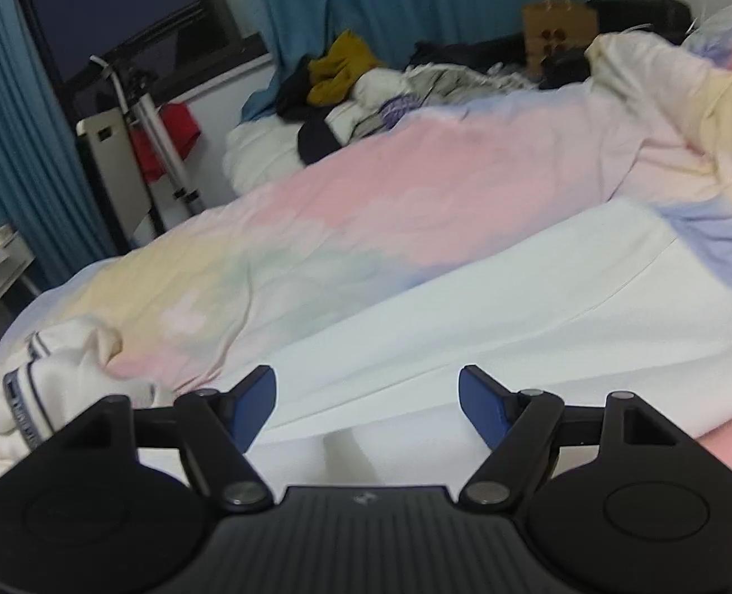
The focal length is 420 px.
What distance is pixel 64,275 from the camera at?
Around 5.3 ft
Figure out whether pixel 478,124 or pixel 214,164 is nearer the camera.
Pixel 478,124
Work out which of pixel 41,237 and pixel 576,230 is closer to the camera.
Pixel 576,230
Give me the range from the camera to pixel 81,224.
Around 5.1 ft
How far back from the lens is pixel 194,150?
Around 5.0 ft
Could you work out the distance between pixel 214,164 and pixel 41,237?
Around 3.1 ft
